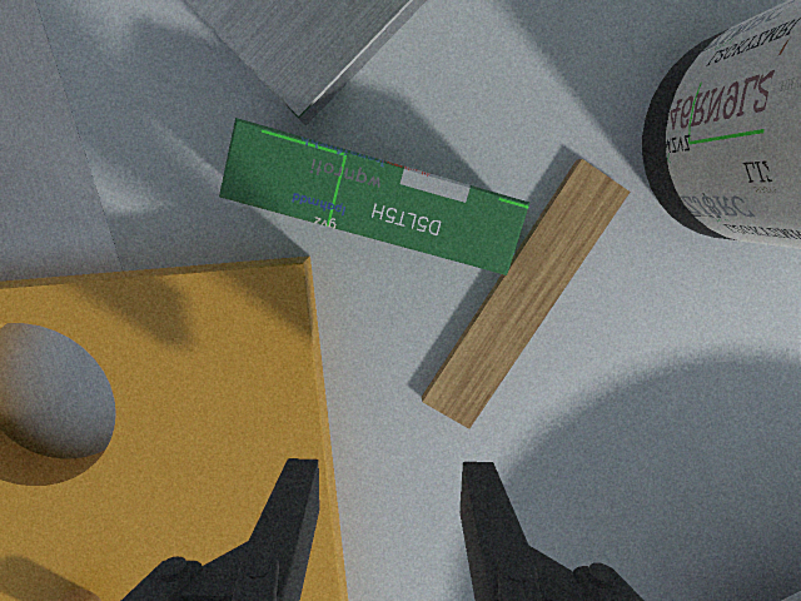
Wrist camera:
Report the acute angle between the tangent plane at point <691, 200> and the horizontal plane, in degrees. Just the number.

90

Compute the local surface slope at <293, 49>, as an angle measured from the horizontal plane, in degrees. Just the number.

0

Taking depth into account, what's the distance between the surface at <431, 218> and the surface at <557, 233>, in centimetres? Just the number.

5

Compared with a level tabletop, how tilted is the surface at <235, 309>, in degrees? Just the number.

0

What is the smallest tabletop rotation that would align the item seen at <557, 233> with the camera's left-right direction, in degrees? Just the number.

58

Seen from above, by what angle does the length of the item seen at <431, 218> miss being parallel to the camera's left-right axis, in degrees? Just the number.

15

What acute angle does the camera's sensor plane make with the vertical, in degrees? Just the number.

78

